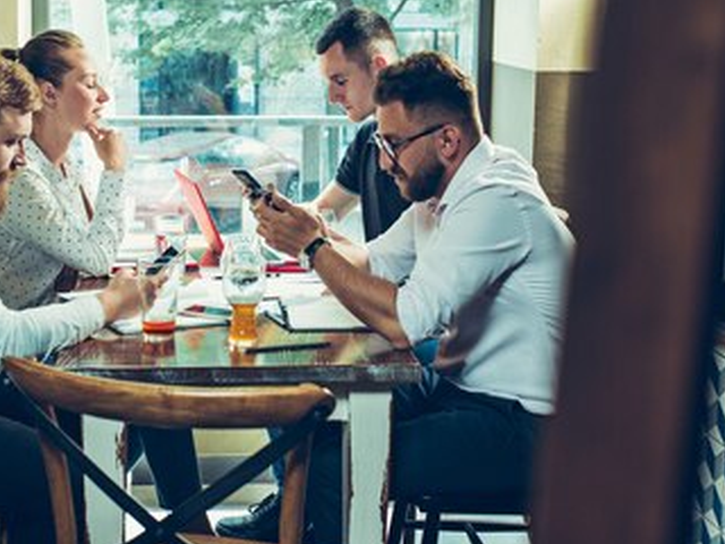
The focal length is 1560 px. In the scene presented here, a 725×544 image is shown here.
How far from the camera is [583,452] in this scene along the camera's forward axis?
217 mm

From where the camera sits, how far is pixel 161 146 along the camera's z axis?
4.64m

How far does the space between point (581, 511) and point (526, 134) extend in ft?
13.7

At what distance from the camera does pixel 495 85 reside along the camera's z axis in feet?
15.4

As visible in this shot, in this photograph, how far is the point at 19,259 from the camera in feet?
11.8

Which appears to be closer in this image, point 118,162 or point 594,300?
point 594,300

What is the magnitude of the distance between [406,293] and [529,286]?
254 mm

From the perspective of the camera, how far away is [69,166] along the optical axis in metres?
3.86

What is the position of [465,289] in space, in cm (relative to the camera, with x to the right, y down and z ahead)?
(20, 3, 302)

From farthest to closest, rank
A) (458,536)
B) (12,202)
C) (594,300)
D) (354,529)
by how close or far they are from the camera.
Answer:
1. (458,536)
2. (12,202)
3. (354,529)
4. (594,300)

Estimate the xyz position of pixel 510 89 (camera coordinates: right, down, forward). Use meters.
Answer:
(0.42, -0.52, 4.51)

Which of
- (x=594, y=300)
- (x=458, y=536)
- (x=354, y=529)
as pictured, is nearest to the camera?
(x=594, y=300)

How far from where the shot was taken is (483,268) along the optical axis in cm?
304

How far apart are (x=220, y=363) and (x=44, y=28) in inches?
81.5

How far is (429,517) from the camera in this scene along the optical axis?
3.00 metres

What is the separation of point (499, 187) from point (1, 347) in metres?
1.00

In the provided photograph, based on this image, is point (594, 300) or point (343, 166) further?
point (343, 166)

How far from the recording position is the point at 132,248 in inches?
160

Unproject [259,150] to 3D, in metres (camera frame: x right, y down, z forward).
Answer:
(-0.31, -0.37, 4.70)

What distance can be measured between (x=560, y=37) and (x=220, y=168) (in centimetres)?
109

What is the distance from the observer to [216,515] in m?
4.20

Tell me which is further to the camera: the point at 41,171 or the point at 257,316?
the point at 41,171

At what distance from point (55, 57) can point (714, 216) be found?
369 centimetres
